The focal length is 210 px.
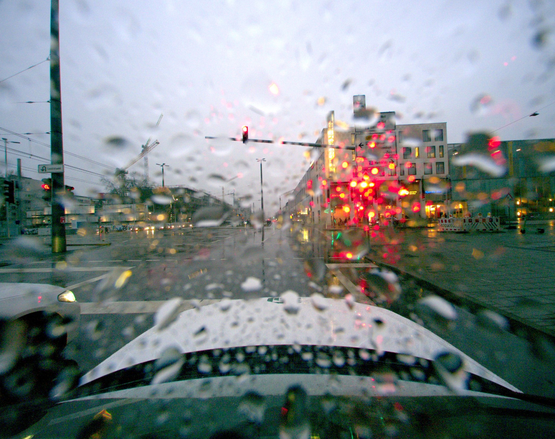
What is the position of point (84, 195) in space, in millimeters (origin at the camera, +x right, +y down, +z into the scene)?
(-10246, -1165, 10780)

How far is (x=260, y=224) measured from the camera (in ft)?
146

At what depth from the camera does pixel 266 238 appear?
15731 millimetres

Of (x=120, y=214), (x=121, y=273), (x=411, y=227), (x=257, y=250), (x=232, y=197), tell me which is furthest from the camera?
(x=120, y=214)

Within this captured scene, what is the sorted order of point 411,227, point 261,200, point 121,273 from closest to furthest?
point 121,273
point 411,227
point 261,200

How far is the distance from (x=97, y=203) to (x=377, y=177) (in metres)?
63.3

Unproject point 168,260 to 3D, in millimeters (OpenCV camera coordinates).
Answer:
(-4280, 1567, 7847)

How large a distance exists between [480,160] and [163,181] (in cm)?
7225

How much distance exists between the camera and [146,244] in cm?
1281

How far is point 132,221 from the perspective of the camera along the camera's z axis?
66.5 m

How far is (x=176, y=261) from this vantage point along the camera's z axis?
7.74 m

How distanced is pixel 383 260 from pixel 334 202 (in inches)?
1675

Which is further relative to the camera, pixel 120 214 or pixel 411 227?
pixel 120 214

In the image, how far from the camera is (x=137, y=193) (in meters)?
77.2

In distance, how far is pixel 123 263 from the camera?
7.05 metres

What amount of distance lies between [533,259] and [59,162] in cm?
1879

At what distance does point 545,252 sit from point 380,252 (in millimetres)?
4867

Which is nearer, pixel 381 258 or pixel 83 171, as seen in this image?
pixel 381 258

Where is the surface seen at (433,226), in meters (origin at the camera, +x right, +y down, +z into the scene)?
(16.97, 0.86, 23.22)

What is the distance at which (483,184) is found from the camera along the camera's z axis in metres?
47.0

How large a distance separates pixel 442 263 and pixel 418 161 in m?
5.68

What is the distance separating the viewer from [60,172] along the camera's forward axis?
1003 cm

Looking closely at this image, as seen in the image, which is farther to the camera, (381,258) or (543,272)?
(381,258)
